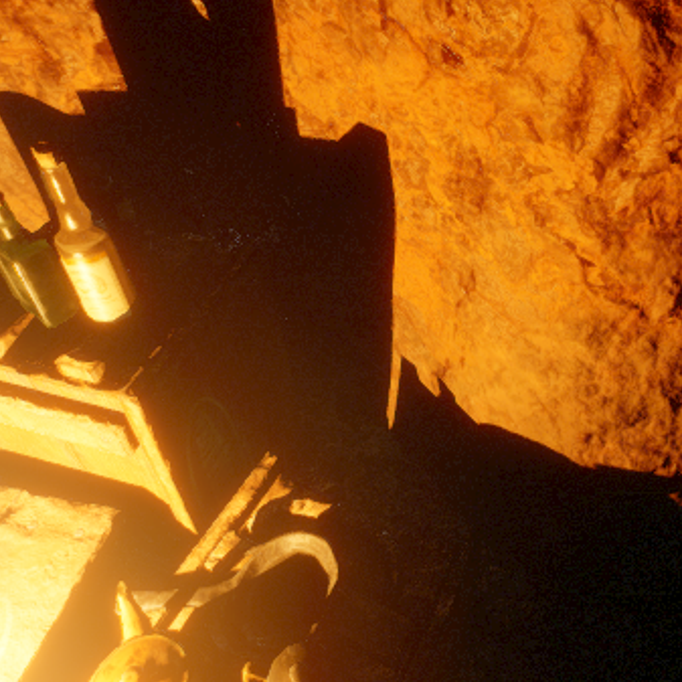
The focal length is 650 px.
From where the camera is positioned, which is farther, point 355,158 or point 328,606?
point 355,158

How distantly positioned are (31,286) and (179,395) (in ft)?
1.37

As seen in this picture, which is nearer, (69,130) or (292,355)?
(69,130)

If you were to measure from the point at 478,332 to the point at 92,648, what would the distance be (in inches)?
51.4

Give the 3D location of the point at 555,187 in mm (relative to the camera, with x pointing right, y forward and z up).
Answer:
(524, 1480, 376)

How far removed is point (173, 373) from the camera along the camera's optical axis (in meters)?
1.65

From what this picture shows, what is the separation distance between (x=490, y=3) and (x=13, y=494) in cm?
173

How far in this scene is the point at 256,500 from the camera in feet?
6.32

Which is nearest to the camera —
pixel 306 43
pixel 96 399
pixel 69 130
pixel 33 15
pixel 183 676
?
pixel 183 676

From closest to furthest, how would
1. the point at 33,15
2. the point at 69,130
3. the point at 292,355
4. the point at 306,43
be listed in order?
the point at 306,43 < the point at 33,15 < the point at 69,130 < the point at 292,355

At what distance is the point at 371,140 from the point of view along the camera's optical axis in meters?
1.89

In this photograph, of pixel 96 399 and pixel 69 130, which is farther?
pixel 69 130

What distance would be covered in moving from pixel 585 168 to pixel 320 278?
1205 millimetres

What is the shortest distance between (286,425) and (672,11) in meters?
1.78

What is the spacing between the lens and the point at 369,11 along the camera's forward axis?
5.07 ft

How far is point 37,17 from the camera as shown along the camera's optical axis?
77.4 inches

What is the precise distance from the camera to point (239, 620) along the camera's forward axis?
1663 mm

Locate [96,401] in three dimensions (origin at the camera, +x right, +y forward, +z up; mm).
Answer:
(-555, 1660, -124)

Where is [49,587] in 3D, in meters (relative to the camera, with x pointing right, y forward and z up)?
(-0.66, 1.74, -0.56)

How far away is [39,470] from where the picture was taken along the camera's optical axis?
210cm

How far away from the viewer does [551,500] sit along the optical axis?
198 centimetres

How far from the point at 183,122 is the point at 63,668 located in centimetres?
154

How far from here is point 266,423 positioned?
87.5 inches
